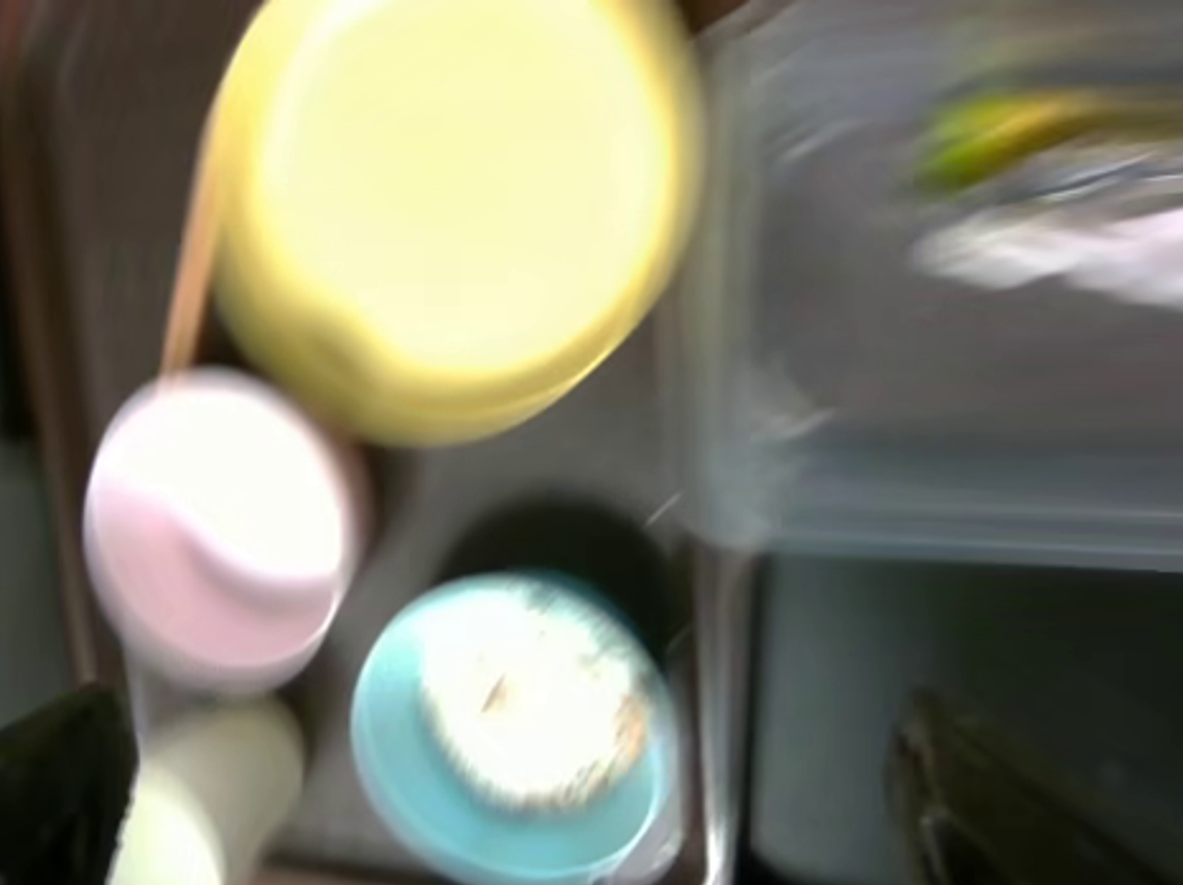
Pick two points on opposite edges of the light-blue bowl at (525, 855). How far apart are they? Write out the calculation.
Actual span ≈ 12.5 cm
Edge pixels: (397, 617), (629, 849)
Span in pixels = √((629 − 397)² + (849 − 617)²) = 328 px
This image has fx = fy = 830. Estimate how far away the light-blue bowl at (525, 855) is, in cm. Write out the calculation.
Depth = focal length × actual span / span in pixels = 830 × 12.5 / 328 = 31.6 cm
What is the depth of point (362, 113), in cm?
32.5
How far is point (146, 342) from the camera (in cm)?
37.3
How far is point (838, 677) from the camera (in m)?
0.31
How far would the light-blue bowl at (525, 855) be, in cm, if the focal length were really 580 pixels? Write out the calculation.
Depth = focal length × actual span / span in pixels = 580 × 12.5 / 328 = 22.1 cm
